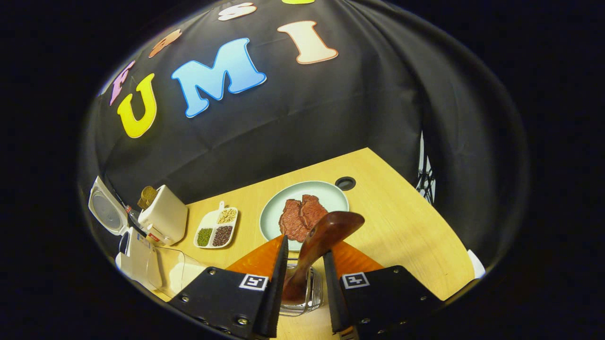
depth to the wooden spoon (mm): 94
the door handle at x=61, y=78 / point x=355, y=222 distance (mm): Not found.
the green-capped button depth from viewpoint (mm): Not in the image.
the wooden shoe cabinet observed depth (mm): Wooden shoe cabinet not found.
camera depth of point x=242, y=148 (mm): 545
